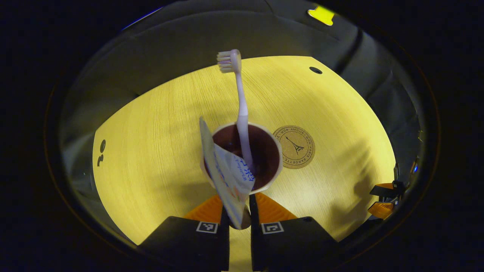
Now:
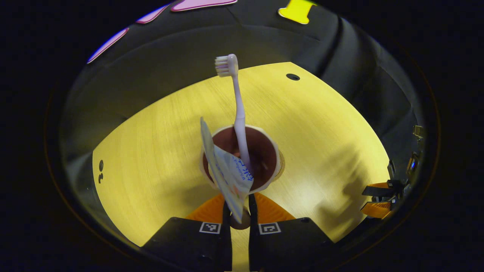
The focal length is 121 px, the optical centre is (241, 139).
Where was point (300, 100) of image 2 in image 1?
[321, 93]
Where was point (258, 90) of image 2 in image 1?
[283, 78]
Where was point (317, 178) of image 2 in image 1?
[334, 170]
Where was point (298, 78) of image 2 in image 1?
[320, 71]
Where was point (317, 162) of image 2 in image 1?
[335, 154]
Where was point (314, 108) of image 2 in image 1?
[333, 103]
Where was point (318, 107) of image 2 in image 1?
[337, 103]
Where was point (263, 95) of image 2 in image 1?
[287, 83]
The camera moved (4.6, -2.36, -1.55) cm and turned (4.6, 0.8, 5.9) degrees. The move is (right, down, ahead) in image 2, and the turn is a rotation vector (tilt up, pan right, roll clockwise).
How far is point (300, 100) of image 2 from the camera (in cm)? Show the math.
Same point in image 1: (321, 93)
Lens distortion: too large to triangulate
Depth ≈ 31.7 cm
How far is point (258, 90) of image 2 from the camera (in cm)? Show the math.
Same point in image 1: (283, 78)
Lens distortion: too large to triangulate
Depth ≈ 33.2 cm
